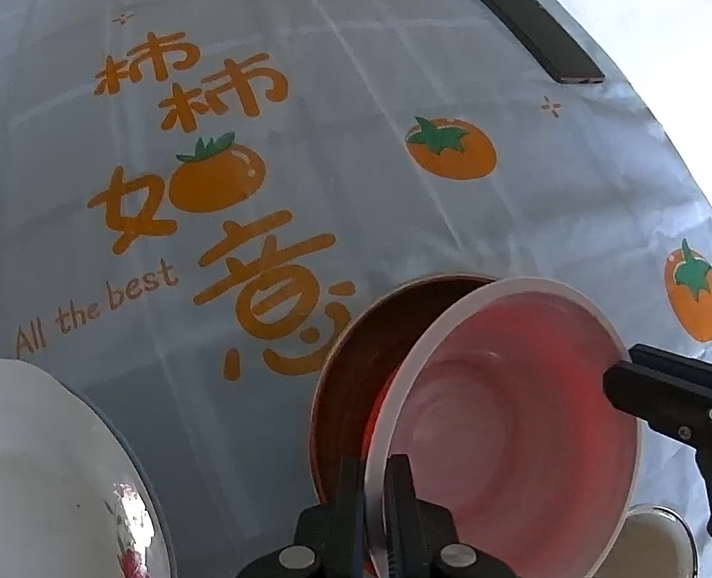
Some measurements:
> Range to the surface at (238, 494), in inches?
7.3 inches
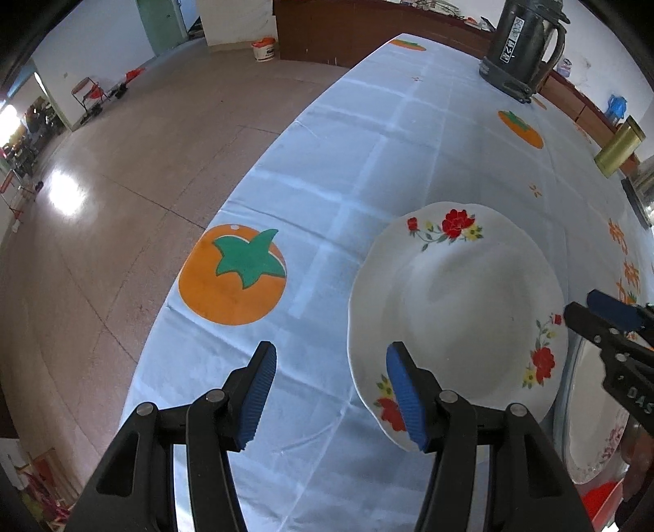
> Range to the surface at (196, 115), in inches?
59.9 inches
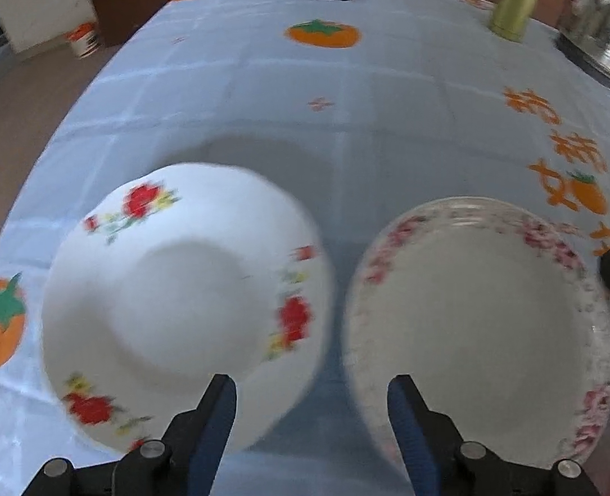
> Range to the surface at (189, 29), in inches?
15.6 inches
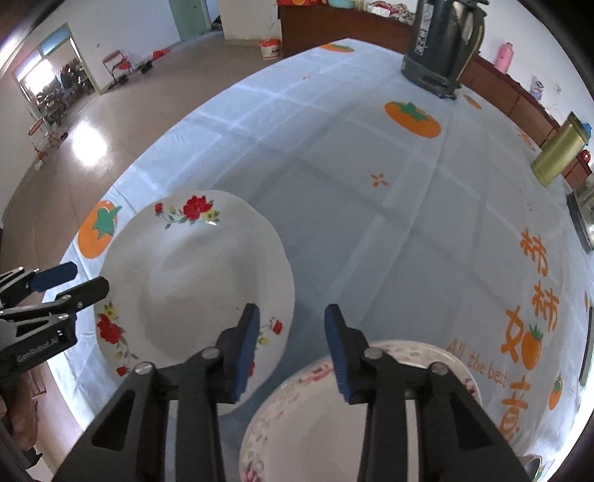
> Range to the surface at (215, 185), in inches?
8.5 inches
